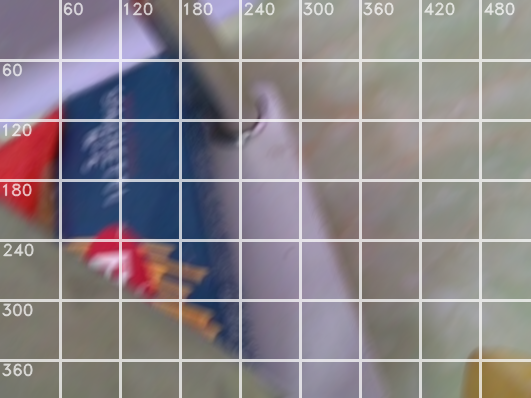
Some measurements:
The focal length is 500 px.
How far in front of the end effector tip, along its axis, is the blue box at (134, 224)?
Approx. 0.096 meters.

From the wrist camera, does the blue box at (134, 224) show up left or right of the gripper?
Left.

